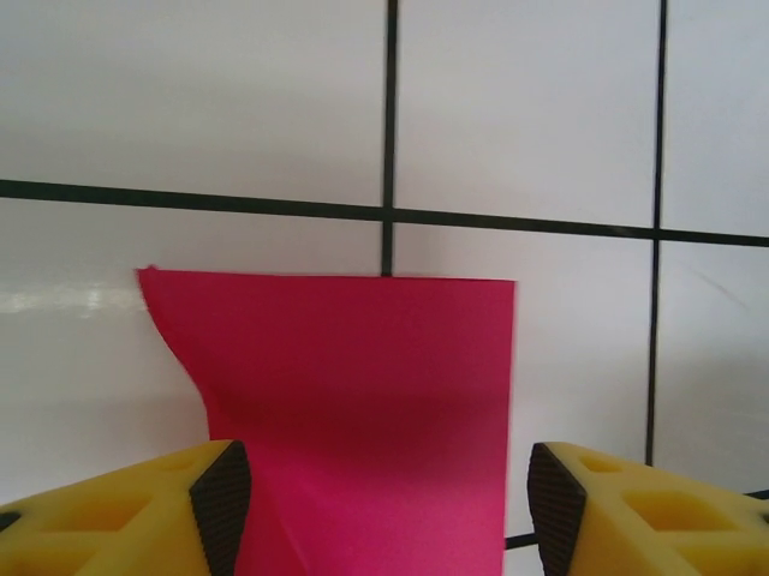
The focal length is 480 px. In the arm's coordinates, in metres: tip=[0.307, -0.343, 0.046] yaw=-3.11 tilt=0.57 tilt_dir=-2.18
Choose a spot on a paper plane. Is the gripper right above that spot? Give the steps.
Paper plane: pixel (361, 396)
Where the gripper would land: (340, 417)
Offset right in the picture ≈ 0.005 m
Offset up in the picture ≈ 0.005 m
Picture right, in the arm's axes = (cos(yaw), sin(yaw)) = (cos(-3.11), sin(-3.11)) = (-1.000, -0.032)
Picture up, in the arm's axes = (-sin(yaw), cos(yaw)) = (0.032, -1.000)
Move = offset right · picture right + offset up · picture up = 0.005 · (-1.000, -0.032) + 0.005 · (0.032, -1.000) = (-0.005, -0.005) m
Target = tip + move = (0.307, -0.343) + (-0.005, -0.005) = (0.302, -0.348) m
Length of the move = √((-0.005)² + (-0.005)²) = 0.007 m
Lined up (within 0.02 m)? 0.007 < 0.02, so yes
